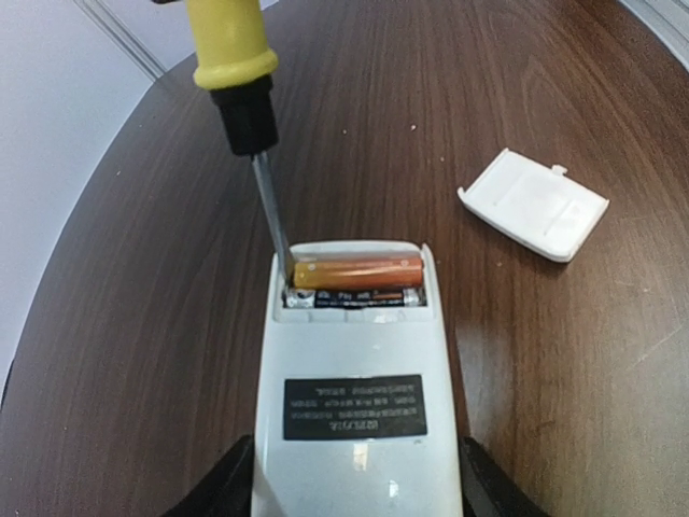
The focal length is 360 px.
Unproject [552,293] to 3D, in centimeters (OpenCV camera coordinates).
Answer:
(6.5, 0.8, 10.5)

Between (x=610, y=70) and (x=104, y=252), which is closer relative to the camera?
(x=610, y=70)

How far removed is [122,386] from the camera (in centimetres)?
18.4

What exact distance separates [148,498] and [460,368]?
0.163 metres

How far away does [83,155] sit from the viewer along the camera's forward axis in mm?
491

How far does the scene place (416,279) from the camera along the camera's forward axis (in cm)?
11.7

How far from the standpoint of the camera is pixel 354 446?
0.270 ft

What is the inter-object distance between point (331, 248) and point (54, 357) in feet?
1.063

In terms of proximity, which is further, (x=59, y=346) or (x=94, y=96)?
(x=94, y=96)

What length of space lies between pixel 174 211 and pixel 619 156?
27.4cm

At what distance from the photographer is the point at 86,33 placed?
0.473 m

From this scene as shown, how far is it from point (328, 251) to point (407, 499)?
80mm

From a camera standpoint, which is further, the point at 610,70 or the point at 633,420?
the point at 610,70

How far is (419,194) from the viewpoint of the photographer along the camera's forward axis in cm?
14.9

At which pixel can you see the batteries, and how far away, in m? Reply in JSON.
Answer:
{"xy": [357, 270], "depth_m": 0.117}

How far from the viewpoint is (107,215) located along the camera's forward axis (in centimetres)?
33.4

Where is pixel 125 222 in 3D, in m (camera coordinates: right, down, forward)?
(-0.213, -0.043, 0.292)

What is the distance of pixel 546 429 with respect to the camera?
8.8 cm
